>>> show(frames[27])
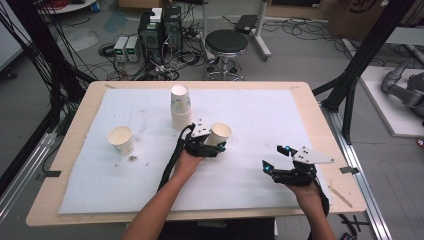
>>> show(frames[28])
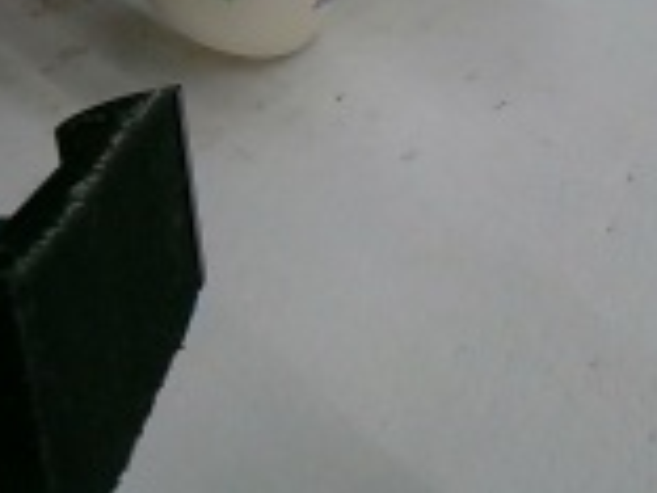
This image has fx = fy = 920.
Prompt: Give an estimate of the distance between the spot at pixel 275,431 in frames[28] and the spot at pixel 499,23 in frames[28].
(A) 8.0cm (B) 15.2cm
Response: B

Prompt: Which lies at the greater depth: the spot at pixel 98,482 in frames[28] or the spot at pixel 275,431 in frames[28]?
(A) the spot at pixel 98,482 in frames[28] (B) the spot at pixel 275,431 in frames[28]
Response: B

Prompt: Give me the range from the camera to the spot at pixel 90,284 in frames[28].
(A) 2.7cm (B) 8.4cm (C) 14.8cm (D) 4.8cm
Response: B

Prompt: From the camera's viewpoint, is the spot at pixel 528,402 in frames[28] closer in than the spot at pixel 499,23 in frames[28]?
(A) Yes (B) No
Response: A

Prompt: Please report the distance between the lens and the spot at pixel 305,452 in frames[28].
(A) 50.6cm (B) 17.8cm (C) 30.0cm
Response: B

